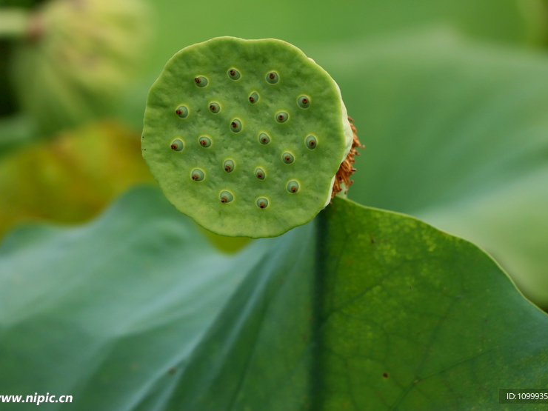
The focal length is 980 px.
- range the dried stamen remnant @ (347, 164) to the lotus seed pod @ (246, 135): 0.051 meters.
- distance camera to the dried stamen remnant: 0.447 meters.
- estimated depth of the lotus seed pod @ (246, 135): 0.426 meters.
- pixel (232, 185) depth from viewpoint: 0.427 meters.
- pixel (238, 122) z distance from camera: 0.425 meters.
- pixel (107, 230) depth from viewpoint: 0.648 meters.
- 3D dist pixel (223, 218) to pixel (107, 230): 0.244 meters.
